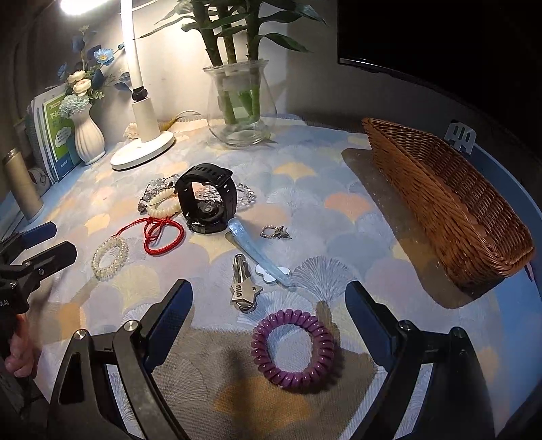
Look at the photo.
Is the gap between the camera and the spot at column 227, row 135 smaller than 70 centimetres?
Yes.
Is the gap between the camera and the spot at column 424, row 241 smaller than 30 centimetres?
Yes.
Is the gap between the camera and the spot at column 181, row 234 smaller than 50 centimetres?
Yes.
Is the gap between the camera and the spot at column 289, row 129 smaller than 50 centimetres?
Yes.
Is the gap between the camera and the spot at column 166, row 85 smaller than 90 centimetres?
Yes.
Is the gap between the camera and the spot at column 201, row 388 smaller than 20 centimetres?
Yes.
